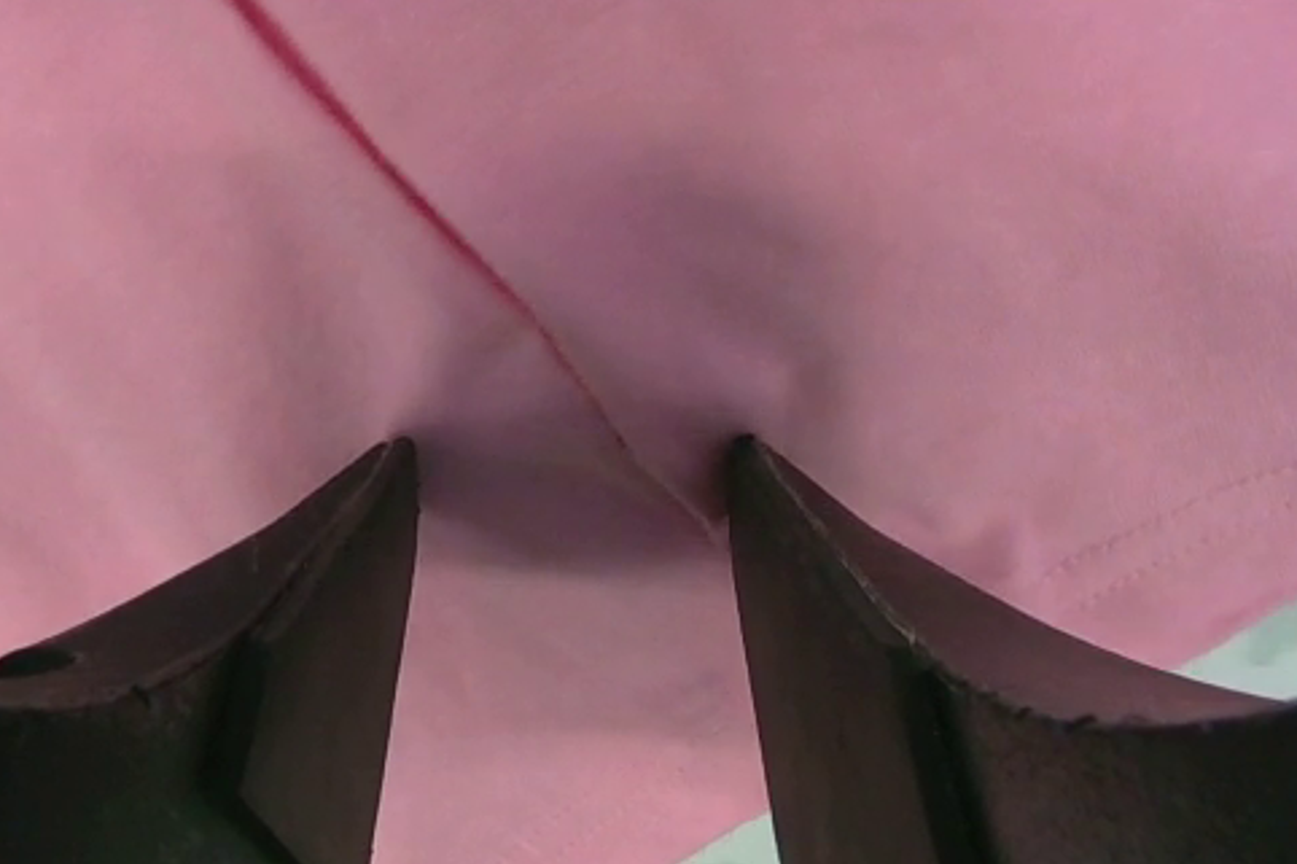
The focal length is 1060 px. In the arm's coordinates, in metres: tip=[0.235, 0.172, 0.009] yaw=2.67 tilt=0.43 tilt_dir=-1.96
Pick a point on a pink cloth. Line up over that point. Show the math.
Pink cloth: pixel (875, 76)
Spot straight below the gripper: (568, 469)
Offset right in the image ≈ 0.037 m
Offset up in the image ≈ 0.056 m
Image right, in the arm's axes = (cos(yaw), sin(yaw)) = (cos(2.67), sin(2.67)) = (-0.891, 0.454)
Image up, in the arm's axes = (-sin(yaw), cos(yaw)) = (-0.454, -0.891)
Move = offset right * image right + offset up * image up = 0.037 * (-0.891, 0.454) + 0.056 * (-0.454, -0.891) = (-0.058, -0.033) m
New position = tip + move = (0.235, 0.172) + (-0.058, -0.033) = (0.177, 0.139) m
Length of the move = sqrt((-0.058)^2 + (-0.033)^2) = 0.067 m
Lined up before the move (within 0.02 m)? 0.067 >= 0.02, so no
